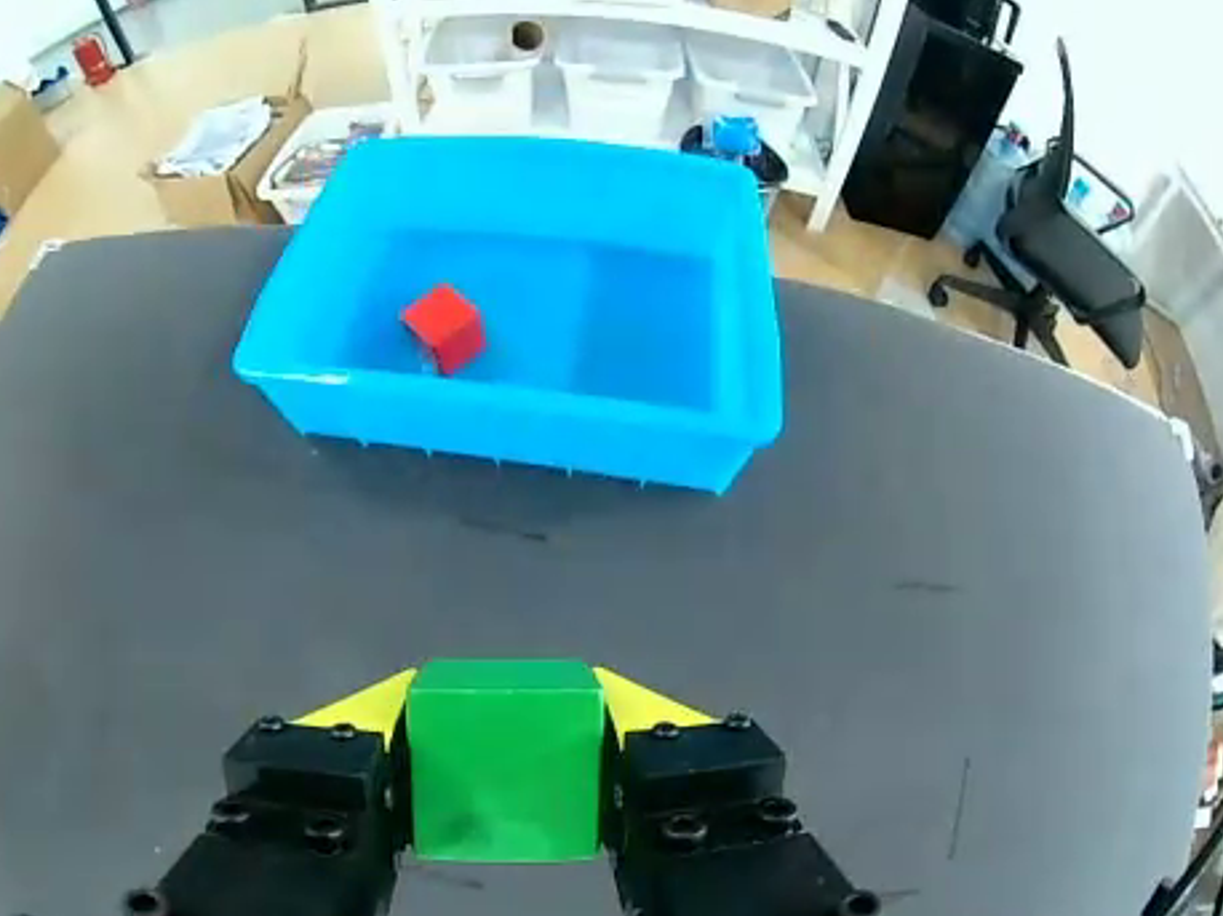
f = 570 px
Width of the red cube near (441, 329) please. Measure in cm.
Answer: 3
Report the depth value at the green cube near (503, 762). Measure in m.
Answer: 0.09
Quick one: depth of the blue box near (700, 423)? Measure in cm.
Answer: 19
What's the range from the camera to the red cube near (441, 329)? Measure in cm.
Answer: 26
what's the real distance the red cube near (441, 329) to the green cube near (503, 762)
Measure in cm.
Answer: 21
